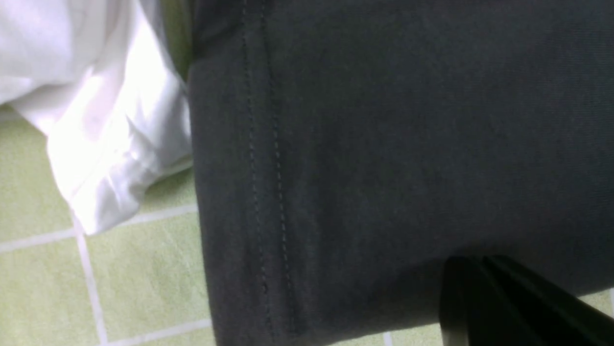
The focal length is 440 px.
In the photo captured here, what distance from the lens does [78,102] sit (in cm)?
11.8

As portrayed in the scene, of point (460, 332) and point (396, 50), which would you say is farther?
point (396, 50)

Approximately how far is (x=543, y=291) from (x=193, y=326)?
0.108 m

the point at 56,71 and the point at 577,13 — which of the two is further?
the point at 577,13

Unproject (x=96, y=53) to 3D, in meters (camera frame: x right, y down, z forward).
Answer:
(-0.052, -0.029, 0.110)

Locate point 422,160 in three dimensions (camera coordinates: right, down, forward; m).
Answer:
(0.031, -0.003, 0.119)

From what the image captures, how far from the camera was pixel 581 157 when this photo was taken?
4.78 inches

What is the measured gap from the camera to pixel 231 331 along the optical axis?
0.359ft

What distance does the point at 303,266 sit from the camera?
0.110 meters

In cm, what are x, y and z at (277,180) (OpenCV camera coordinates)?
(-0.8, 0.2, 11.3)

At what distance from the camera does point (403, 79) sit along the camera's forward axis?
0.122 metres

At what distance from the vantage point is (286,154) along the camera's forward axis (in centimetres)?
11.4

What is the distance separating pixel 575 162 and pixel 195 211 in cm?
11.5

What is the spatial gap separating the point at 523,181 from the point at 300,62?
6.8cm

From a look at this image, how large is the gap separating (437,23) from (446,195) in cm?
4.9

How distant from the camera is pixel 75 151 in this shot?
0.398 feet

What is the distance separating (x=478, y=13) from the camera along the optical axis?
126mm

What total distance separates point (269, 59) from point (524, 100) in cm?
7.1

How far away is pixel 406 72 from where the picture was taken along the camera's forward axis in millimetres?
122

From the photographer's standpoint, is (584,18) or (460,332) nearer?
(460,332)

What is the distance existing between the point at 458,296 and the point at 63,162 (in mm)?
108
